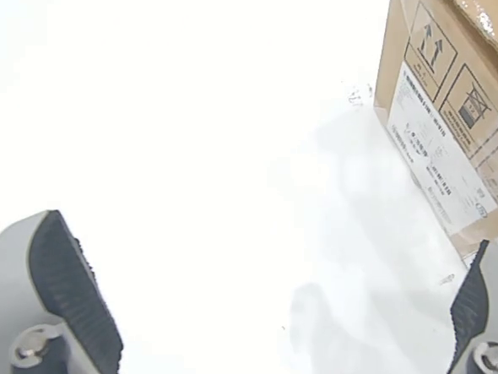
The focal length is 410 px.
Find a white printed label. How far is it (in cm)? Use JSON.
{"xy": [442, 170], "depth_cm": 26.2}
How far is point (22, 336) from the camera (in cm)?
8.1
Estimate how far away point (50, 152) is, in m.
0.373
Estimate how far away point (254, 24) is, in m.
0.368
